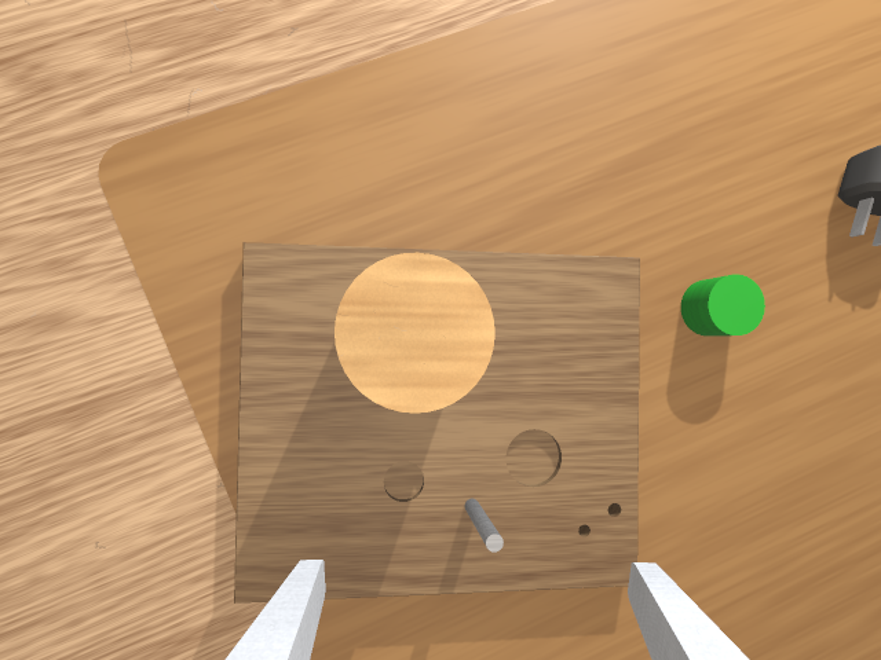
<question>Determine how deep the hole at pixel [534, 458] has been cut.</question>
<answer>4 millimeters.</answer>
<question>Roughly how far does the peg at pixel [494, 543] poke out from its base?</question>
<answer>42 millimeters.</answer>
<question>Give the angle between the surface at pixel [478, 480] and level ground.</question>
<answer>0 deg.</answer>
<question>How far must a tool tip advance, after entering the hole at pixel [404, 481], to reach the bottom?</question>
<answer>4 millimeters.</answer>
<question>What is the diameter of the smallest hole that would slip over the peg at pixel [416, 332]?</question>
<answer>51 millimeters.</answer>
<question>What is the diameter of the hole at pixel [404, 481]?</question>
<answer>17 millimeters.</answer>
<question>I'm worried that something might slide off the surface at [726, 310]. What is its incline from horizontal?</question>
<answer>0 deg.</answer>
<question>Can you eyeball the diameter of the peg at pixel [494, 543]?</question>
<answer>6 millimeters.</answer>
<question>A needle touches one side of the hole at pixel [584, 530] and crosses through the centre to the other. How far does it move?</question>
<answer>5 millimeters.</answer>
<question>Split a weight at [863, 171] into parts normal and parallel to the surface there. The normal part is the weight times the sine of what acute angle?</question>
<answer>3 deg.</answer>
